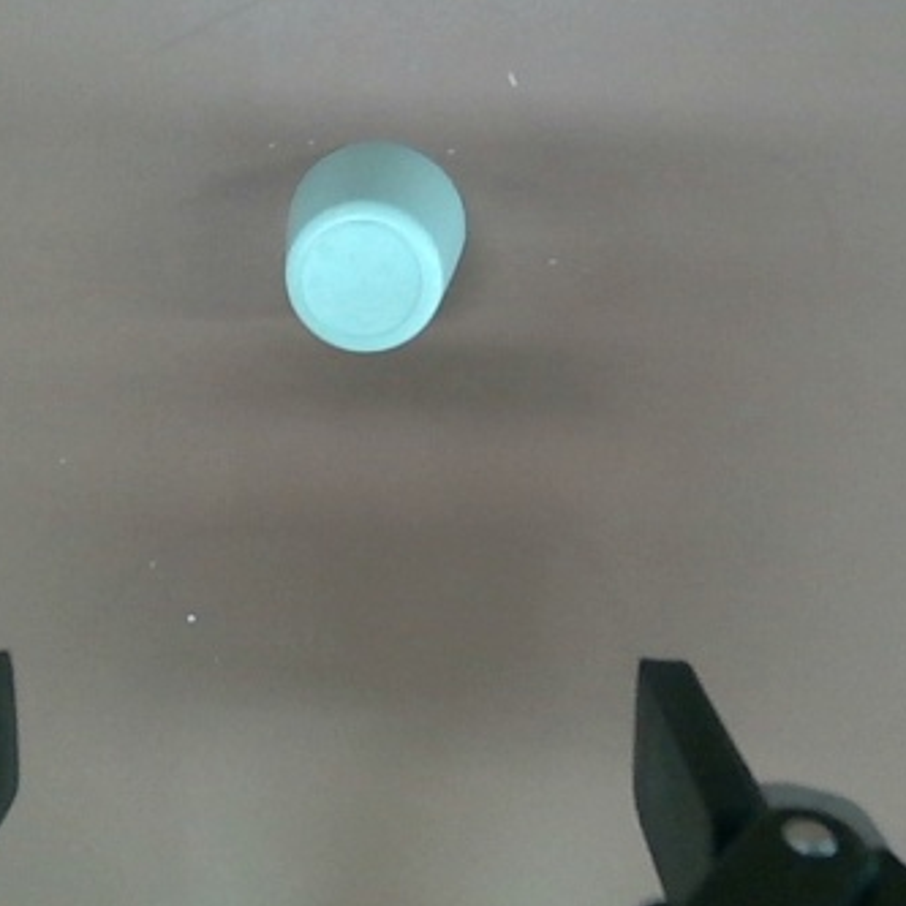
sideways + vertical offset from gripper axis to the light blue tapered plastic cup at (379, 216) right 0.003 metres; up 0.065 metres
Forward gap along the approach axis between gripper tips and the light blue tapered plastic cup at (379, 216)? 0.212 metres
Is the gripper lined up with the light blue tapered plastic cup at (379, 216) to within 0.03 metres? no
